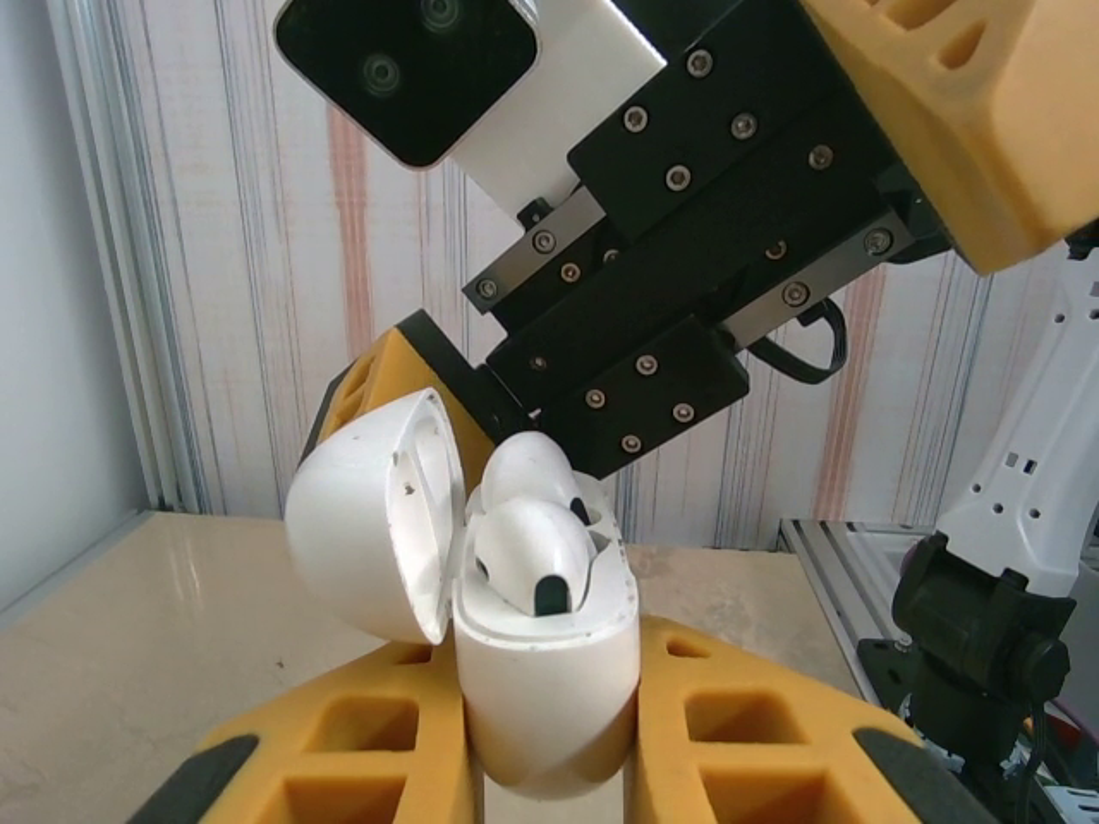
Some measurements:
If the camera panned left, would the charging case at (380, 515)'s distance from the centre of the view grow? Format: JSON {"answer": "no"}
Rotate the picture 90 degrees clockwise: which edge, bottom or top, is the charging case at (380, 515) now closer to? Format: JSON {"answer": "top"}
